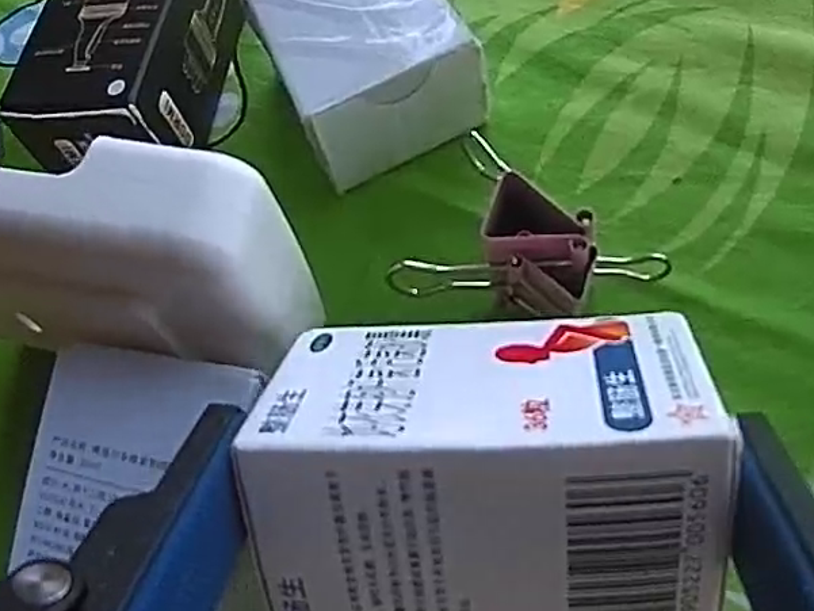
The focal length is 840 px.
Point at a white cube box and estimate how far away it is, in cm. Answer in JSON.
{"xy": [369, 49], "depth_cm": 17.2}
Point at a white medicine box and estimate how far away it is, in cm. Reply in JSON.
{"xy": [477, 482], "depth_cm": 10.3}
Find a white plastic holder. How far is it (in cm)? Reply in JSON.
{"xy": [125, 252], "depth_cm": 12.7}
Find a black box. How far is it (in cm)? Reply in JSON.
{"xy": [138, 8], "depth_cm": 17.7}
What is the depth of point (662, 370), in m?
0.12
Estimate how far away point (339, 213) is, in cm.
19.2
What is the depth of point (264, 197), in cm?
13.3
